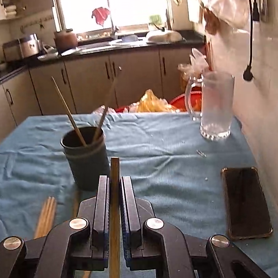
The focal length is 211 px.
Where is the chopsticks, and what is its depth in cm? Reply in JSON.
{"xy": [46, 215], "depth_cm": 34.8}
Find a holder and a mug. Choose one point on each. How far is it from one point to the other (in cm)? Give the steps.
Holder: at (86, 159), depth: about 36.2 cm
Mug: at (216, 107), depth: about 44.4 cm
Offset across the image: about 30.5 cm
Depth offset = 44.4 - 36.2 = 8.2 cm
Distance = sqrt(offset across the image^2 + depth offset^2) = sqrt(30.5^2 + 8.2^2) = 31.6 cm
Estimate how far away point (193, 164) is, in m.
0.411
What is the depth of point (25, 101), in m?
1.668
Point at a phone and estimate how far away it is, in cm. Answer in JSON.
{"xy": [247, 201], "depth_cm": 29.0}
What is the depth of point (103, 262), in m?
0.066
